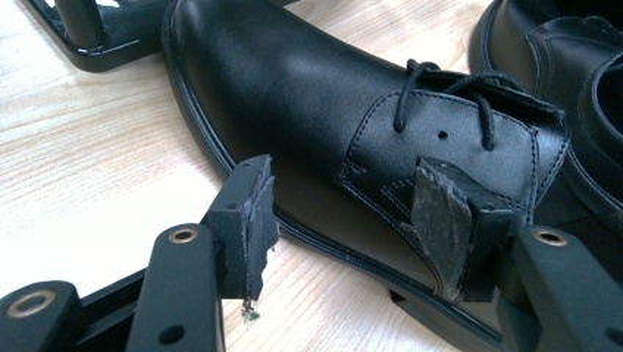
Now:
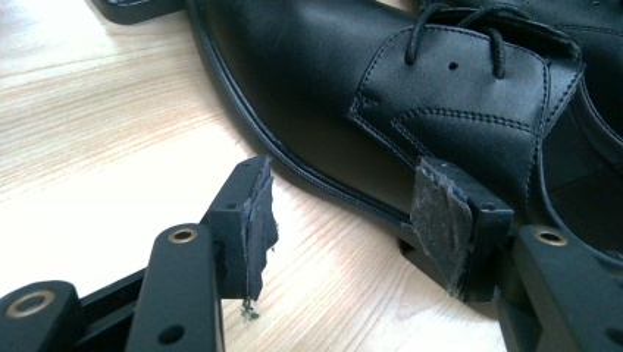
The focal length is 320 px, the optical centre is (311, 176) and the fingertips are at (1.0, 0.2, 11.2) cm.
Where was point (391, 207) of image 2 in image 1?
[381, 263]
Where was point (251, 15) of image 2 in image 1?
[234, 69]
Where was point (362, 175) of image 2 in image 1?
[351, 235]
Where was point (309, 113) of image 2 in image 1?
[296, 174]
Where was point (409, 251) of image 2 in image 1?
[399, 300]
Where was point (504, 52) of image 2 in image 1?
[493, 122]
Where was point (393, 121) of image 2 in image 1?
[382, 188]
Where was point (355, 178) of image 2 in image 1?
[344, 237]
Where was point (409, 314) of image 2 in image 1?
out of view
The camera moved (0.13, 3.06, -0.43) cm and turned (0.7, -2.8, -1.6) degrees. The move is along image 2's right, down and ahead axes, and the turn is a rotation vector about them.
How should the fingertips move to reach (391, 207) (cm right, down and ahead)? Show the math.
Same point in image 1: (381, 263)
Lens distortion: small
Corrected for the turn = (381, 263) rotated by (-0.7, 2.8, 1.6) degrees = (395, 270)
Shift in y = 270 - 207 = 63 px
Pixels from centre = 270 - 176 = 94 px
Depth = (focal length * move down - pixels from centre * move ahead) / shift = (320 * 3.06 - 94 * (-0.43)) / 63 = (979.2 - (-40.42)) / 63 = 1019.62 / 63 = 16.2 cm
Right of the camera = (x - centre x) * depth / focal length = (391 - 311) * 16.2 / 320 = 4.0 cm
Down from the camera = (y - centre y) * depth / focal length = (207 - 176) * 16.2 / 320 = 1.6 cm
From the fingertips = (right, down, depth) - fingertips = (4.0, 1.6, 16.2) - (1.0, 0.2, 11.2) = (3.0, 1.4, 5.0) cm
Is that point where the fingertips would close? no
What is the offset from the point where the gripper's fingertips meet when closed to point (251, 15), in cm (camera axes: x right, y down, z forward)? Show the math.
Same point in image 1: (234, 69)
Lens distortion: small
Corrected for the turn = (234, 69) rotated by (-0.7, 2.8, 1.6) degrees = (254, 73)
Shift in y = 73 - 15 = 58 px
Pixels from centre = 73 - 176 = -103 px
Depth = (focal length * move down - pixels from centre * move ahead) / shift = (320 * 3.06 - (-103) * (-0.43)) / 58 = (979.2 - 44.29) / 58 = 934.91 / 58 = 16.1 cm
Right of the camera = (x - centre x) * depth / focal length = (251 - 311) * 16.1 / 320 = -3.0 cm
Down from the camera = (y - centre y) * depth / focal length = (15 - 176) * 16.1 / 320 = -8.1 cm
From the fingertips = (right, down, depth) - fingertips = (-3.0, -8.1, 16.1) - (1.0, 0.2, 11.2) = (-4.0, -8.3, 4.9) cm
Is that point where the fingertips would close? no
